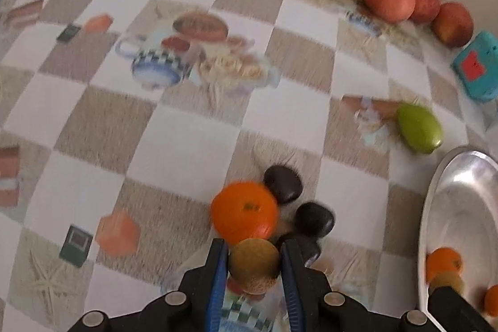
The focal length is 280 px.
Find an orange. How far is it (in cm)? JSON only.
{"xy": [245, 211], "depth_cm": 14.9}
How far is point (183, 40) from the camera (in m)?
0.217
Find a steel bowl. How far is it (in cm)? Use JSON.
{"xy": [470, 211], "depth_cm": 22.8}
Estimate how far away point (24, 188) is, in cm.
15.1
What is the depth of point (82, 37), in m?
0.199
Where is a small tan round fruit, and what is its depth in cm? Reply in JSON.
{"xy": [255, 261], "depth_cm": 11.3}
